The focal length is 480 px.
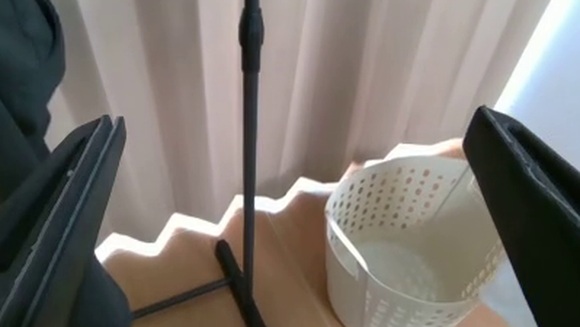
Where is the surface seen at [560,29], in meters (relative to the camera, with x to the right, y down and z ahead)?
(0.738, -0.368, 1.332)

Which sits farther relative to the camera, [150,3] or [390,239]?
[390,239]

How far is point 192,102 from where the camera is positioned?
103.2cm

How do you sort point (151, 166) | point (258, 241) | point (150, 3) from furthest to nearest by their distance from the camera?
point (258, 241) > point (151, 166) > point (150, 3)

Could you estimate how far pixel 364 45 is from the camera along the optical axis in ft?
3.722

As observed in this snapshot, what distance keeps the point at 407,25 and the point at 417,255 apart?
2.021 feet

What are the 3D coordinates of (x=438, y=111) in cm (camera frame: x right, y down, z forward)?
(44.7, -16.1, 147.0)

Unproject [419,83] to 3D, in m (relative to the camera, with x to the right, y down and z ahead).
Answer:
(0.356, -0.224, 1.339)

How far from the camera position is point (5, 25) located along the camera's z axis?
384 millimetres

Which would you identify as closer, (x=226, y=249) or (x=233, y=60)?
(x=233, y=60)

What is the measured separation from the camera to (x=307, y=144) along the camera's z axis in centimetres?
135.0

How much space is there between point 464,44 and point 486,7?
0.348 feet

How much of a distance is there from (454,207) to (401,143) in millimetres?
354

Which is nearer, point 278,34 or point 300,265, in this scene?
point 278,34

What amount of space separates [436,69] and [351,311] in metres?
0.687

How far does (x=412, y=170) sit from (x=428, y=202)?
0.111 m

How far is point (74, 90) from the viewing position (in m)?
0.902

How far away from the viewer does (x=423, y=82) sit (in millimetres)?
1340

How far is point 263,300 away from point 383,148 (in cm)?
59.2

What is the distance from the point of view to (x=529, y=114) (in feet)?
4.941

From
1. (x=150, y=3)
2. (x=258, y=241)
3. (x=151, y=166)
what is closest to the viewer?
(x=150, y=3)

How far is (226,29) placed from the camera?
0.972m

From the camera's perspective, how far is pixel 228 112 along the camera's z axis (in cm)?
112.9
